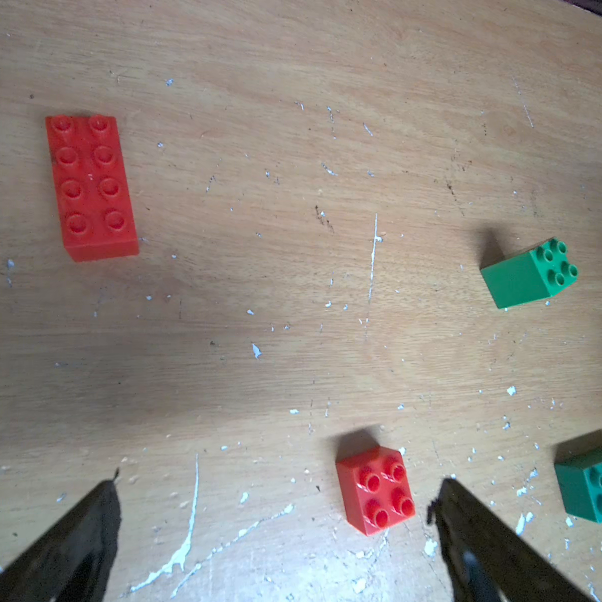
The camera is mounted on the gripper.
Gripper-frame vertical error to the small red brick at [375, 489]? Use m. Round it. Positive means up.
-0.07
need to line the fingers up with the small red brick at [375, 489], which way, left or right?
right
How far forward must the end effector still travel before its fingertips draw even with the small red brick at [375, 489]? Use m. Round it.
0.05
